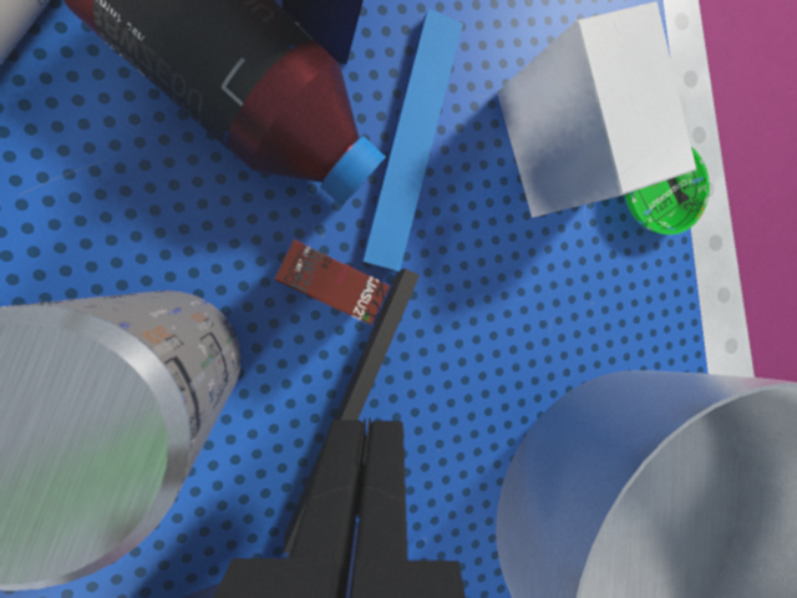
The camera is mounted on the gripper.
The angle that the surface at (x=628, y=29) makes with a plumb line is 90°.
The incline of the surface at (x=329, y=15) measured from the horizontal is 90°.
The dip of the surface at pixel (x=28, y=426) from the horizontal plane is 0°.
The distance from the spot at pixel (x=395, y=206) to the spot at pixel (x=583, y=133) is 3.6in.
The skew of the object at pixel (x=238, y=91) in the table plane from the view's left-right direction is 41°.
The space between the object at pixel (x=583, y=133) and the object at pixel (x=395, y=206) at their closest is 1.2in.
